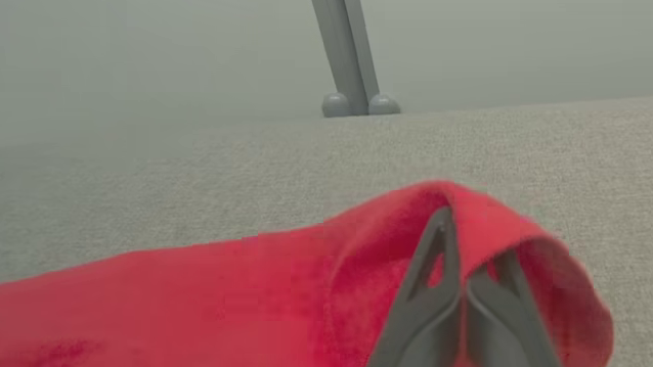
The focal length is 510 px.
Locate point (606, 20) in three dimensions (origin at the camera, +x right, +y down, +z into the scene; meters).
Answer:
(0.311, -0.186, 0.513)

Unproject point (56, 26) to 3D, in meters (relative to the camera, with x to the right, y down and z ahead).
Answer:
(-0.339, -0.204, 0.742)

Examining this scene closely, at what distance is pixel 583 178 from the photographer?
0.769ft

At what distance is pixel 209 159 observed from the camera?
335 millimetres

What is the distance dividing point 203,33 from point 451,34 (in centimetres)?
31.7

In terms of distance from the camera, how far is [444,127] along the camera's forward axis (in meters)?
0.312

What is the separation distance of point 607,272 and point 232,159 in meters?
0.225

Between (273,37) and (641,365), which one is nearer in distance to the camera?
(641,365)

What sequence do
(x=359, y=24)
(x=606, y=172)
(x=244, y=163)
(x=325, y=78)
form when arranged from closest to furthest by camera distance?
1. (x=606, y=172)
2. (x=244, y=163)
3. (x=359, y=24)
4. (x=325, y=78)

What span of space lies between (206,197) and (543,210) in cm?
17.7

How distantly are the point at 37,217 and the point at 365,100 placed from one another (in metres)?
0.445

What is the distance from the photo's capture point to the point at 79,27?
0.734m

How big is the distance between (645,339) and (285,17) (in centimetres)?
57.8

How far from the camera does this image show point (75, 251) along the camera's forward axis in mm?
277

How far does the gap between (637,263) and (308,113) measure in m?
0.571

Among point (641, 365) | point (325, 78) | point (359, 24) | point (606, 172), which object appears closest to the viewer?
point (641, 365)

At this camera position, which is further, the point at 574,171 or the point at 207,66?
the point at 207,66

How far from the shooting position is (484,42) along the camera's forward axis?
0.573m

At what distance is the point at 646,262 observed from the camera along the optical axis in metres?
0.182

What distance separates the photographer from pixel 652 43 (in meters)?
0.509

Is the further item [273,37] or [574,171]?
[273,37]

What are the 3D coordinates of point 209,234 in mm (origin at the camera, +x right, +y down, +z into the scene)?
(-54, 24, 262)

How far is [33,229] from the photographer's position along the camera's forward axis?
30.7cm
